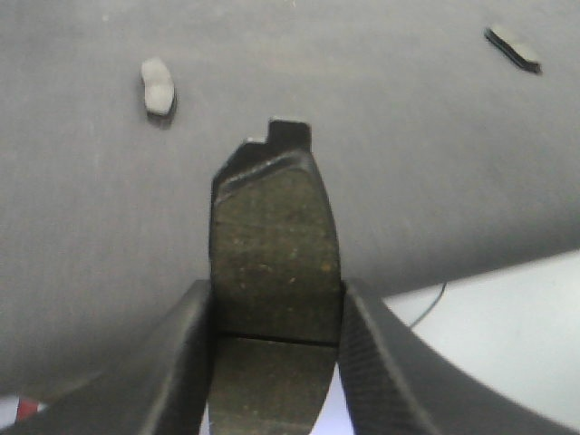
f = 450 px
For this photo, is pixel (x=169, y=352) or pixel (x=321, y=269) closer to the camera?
pixel (x=169, y=352)
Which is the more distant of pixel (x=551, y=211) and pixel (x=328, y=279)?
pixel (x=551, y=211)
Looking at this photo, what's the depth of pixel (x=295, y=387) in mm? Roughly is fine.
123
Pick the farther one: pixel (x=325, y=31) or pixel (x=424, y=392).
pixel (x=325, y=31)
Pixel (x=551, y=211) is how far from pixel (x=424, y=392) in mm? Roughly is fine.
494
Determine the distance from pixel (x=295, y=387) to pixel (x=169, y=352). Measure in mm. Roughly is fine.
52
